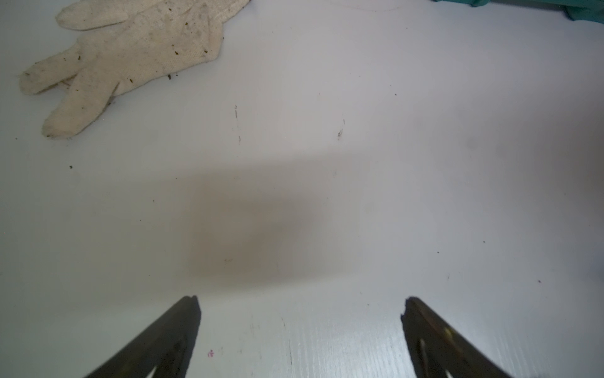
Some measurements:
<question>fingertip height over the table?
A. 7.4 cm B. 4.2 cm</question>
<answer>A. 7.4 cm</answer>
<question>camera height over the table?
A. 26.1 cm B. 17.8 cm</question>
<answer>B. 17.8 cm</answer>
